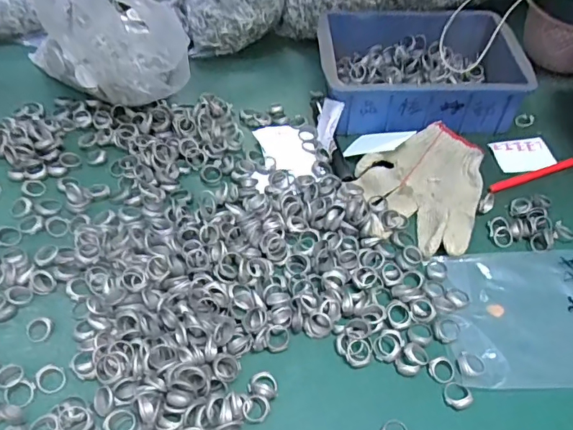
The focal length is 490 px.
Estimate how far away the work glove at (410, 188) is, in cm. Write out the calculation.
Edges: (429, 125), (429, 257)
Real span: about 14.6 cm
Apparent span = 257 - 125 = 132 px
Distance = focal length * real span / apparent span = 490 * 14.6 / 132 = 54.2 cm
